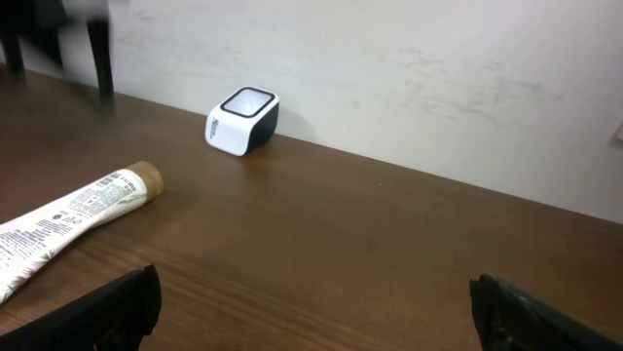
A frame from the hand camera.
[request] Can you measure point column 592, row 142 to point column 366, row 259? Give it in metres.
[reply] approximately 0.456m
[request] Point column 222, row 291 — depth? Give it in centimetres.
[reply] approximately 30.1cm
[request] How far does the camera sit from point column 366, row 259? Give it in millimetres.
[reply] approximately 373mm
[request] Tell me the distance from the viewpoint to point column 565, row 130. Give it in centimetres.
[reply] approximately 52.3cm
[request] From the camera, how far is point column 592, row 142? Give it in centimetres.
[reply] approximately 52.0cm
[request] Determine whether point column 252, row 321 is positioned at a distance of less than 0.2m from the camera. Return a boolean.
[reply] false
